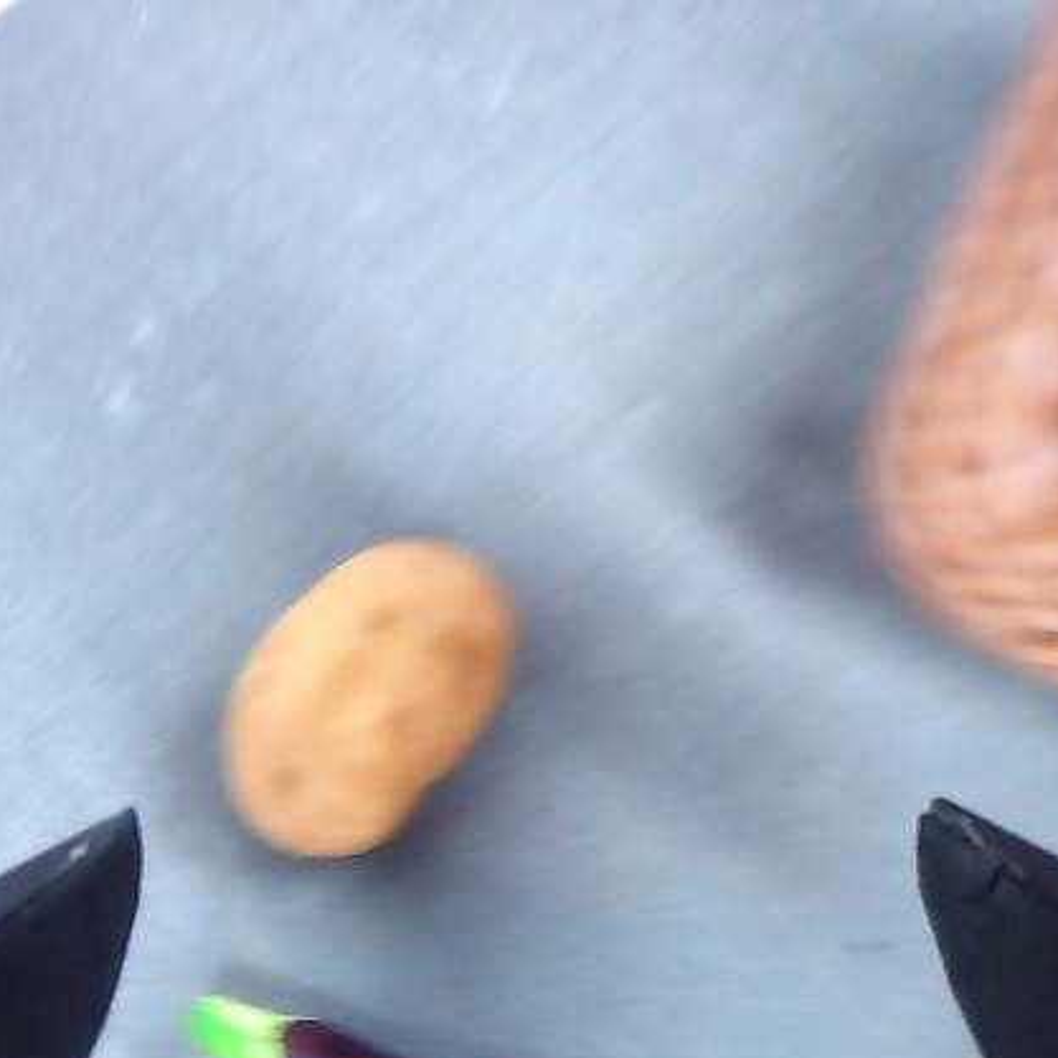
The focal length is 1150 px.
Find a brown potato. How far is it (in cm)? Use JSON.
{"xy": [371, 686], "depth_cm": 29.9}
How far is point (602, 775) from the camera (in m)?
0.33
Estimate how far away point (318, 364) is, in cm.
40.5
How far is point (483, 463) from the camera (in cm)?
37.7
